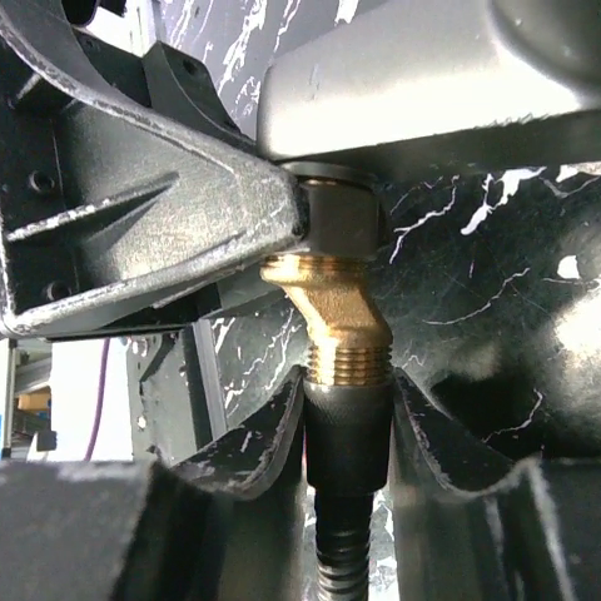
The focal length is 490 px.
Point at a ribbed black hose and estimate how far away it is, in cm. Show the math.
Position in the image: (342, 516)
Edge pixels: (317, 545), (368, 545)
Span in the image = 368 − 317 = 51 px
Physical span ≈ 1.2 cm
Depth = focal length × physical span ÷ span in the image = 490 × 1.2 ÷ 51 = 11.5 cm
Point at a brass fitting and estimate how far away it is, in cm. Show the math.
Position in the image: (347, 328)
Edge pixels: (306, 254), (358, 384)
Span in the image = √((358 − 306)² + (384 − 254)²) = 140 px
Physical span ≈ 3.1 cm
Depth = focal length × physical span ÷ span in the image = 490 × 3.1 ÷ 140 = 10.8 cm
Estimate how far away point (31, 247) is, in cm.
12.3
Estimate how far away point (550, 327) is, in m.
0.12
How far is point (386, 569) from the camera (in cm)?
15.8
